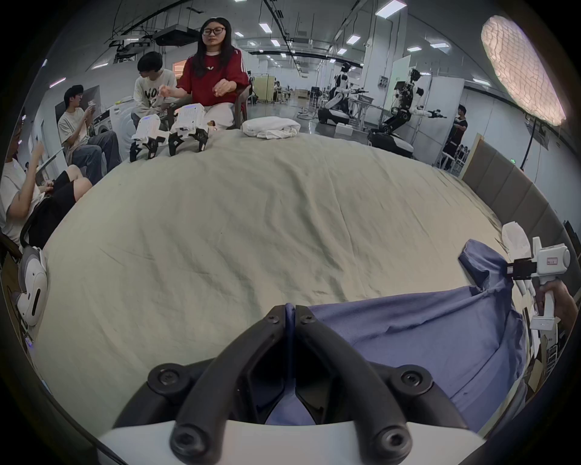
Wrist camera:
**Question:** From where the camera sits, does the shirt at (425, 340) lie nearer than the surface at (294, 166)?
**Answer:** Yes

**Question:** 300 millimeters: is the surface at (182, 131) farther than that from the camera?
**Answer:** Yes

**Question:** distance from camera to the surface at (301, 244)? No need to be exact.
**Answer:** Around 267 millimeters.

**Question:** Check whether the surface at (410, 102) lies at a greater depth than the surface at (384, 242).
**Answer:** Yes

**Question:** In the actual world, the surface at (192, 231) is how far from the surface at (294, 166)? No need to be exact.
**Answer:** The distance is about 323 millimeters.

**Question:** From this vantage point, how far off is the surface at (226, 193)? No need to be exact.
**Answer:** Estimated at 343 millimeters.

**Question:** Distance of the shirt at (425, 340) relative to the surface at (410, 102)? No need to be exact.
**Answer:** About 2786 millimeters, straight-line.

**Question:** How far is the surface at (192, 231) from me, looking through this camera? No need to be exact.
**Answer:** Estimated at 263 millimeters.

